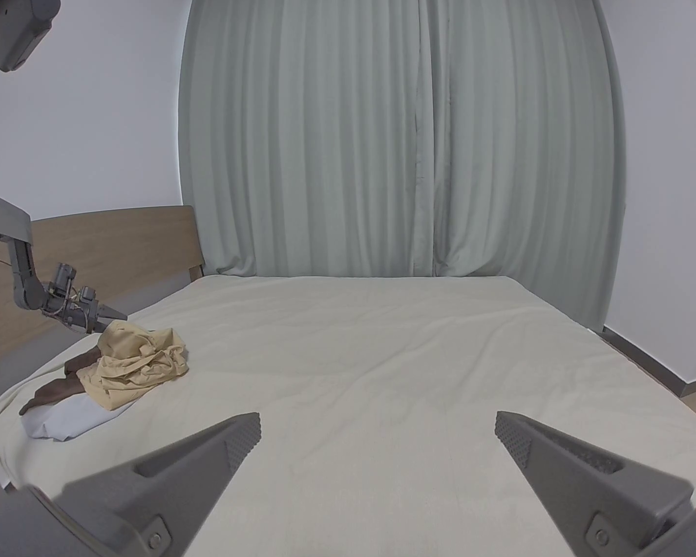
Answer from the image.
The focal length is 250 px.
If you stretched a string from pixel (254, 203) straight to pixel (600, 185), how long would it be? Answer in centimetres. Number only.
210.8

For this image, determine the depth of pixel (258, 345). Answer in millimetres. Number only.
745

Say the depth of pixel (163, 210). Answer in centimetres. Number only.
127.7

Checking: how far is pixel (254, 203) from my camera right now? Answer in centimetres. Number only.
147.3

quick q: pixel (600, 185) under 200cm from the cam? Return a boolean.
true

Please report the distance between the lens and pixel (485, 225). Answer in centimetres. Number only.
127.6

